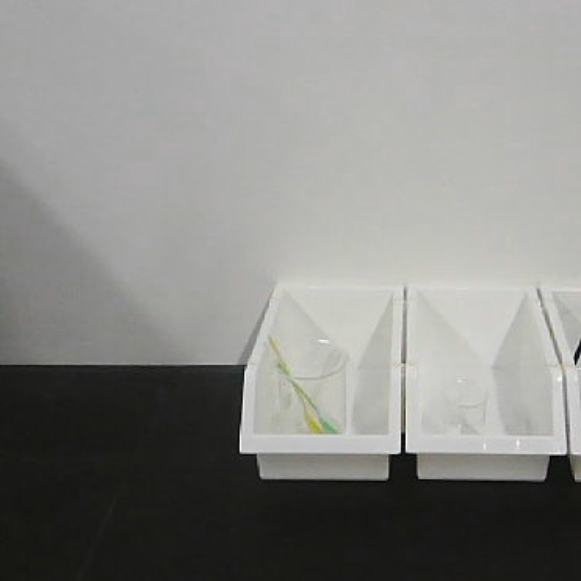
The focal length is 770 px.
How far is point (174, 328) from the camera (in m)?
0.943
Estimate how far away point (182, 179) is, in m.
0.863
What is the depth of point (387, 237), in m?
0.901
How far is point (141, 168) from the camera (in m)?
0.865
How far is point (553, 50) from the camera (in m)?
0.810
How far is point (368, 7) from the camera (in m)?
0.792
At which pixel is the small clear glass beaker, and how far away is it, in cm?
(462, 407), 86.7 cm
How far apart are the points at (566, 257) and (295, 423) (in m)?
0.364
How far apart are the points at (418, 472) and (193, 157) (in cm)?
42.0
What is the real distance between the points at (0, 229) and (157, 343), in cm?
22.2
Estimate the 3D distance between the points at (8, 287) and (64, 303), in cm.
6.7
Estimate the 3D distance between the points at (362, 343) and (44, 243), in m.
0.394
